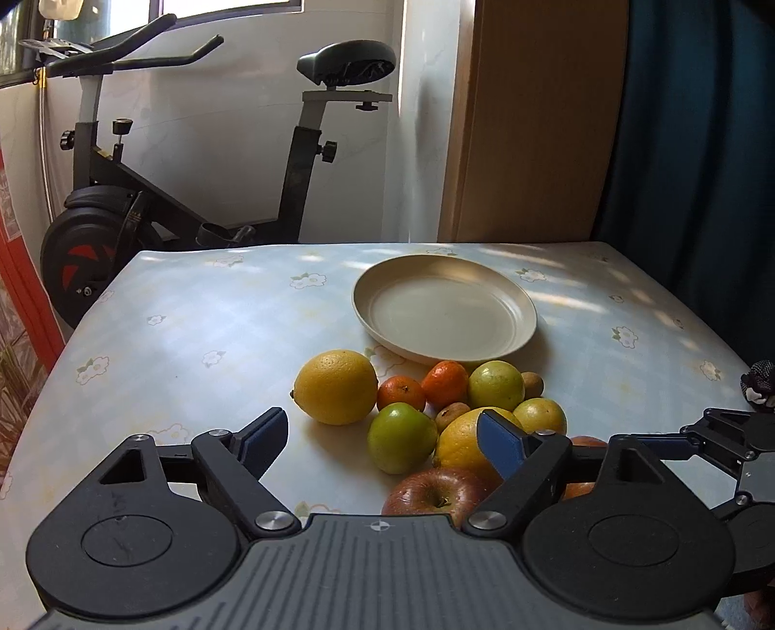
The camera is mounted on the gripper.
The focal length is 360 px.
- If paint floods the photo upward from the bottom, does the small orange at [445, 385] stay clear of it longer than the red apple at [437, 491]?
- yes
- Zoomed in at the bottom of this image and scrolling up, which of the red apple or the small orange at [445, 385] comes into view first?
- the red apple
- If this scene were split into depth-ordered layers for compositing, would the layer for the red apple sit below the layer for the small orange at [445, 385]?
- no
